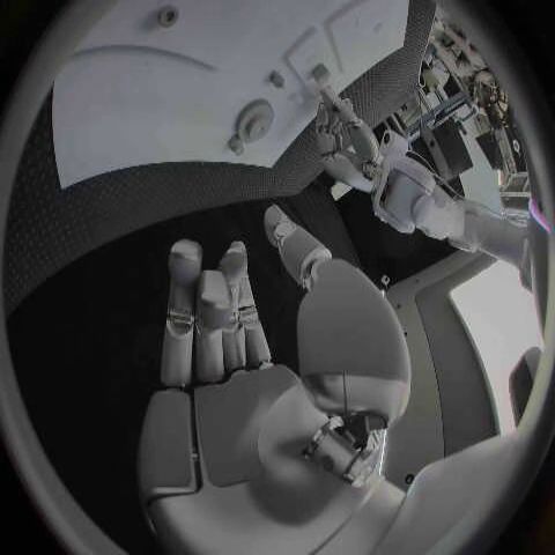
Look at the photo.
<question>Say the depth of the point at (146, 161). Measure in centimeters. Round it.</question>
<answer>13 centimeters.</answer>
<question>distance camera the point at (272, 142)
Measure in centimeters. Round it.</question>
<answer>27 centimeters.</answer>
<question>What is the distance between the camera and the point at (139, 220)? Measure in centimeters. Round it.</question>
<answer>19 centimeters.</answer>
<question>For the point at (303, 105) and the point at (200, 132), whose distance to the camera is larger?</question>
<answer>The point at (303, 105).</answer>
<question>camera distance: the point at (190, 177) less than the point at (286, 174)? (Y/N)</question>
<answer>Y.</answer>
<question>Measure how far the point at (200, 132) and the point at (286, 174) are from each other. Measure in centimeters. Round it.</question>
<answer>35 centimeters.</answer>
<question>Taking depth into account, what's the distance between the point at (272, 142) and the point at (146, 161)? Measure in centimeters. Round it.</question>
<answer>23 centimeters.</answer>
